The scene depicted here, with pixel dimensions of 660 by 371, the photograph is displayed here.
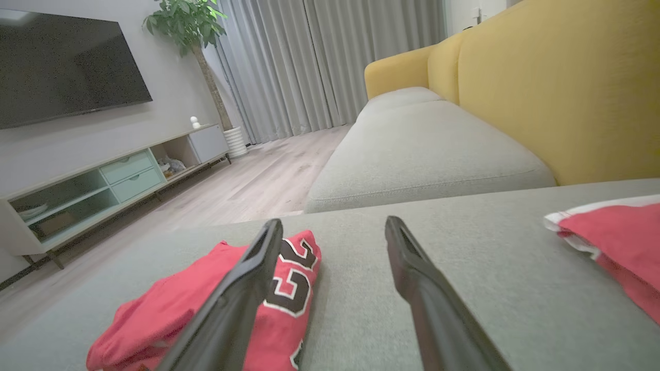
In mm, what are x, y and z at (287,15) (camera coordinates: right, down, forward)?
(-538, -2381, 3118)

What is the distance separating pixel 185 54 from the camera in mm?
2890

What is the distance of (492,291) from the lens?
8.39 inches

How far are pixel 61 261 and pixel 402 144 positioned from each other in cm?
225.2

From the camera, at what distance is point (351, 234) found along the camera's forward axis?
35.1 centimetres

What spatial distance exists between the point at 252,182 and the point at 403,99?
133.2 centimetres

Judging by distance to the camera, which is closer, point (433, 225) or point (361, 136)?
point (433, 225)

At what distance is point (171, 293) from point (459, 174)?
1.732 ft

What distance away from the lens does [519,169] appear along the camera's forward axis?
0.499 m

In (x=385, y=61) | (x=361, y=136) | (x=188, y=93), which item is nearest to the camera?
(x=361, y=136)

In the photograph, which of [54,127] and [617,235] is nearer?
[617,235]

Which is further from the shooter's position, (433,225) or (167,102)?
(167,102)

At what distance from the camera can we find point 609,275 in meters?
0.195

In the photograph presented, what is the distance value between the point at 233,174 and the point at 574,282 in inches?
104.25

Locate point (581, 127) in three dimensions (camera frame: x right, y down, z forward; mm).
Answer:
(450, -141, 439)

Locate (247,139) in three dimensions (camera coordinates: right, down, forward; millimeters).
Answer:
(-1301, -1044, 3965)

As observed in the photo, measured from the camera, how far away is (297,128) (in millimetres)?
3727

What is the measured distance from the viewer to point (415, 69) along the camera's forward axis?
234.9 cm

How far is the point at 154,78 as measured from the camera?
2523mm

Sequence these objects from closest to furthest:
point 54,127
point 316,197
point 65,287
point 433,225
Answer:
point 433,225, point 316,197, point 65,287, point 54,127

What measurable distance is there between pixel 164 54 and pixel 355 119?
232.8cm

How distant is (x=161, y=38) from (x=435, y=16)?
9.954 ft

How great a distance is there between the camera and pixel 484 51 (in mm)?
892
